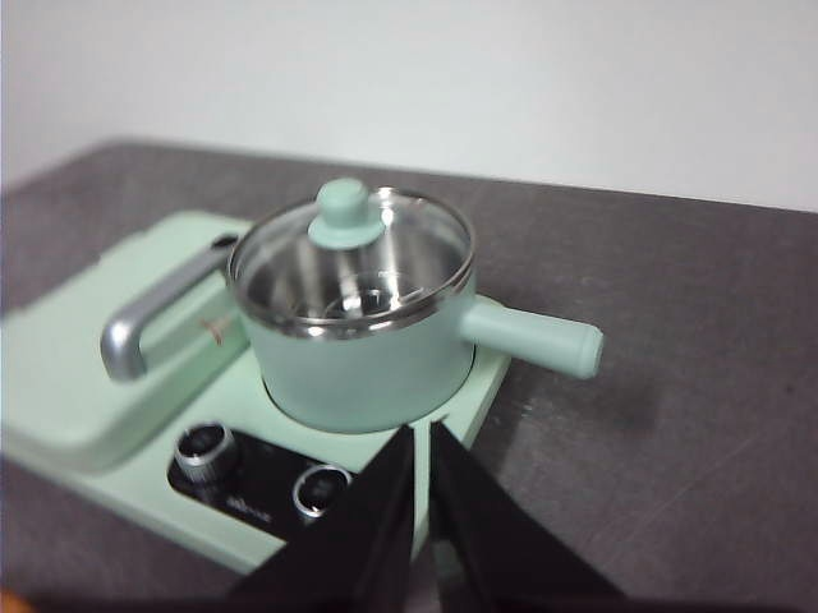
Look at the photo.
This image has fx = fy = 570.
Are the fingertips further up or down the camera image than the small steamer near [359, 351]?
Down.
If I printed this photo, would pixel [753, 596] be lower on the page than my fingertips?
Yes.
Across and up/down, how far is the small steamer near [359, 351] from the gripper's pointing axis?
3.4 centimetres left / 6.8 centimetres down.
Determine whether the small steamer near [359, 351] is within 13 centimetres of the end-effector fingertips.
No.
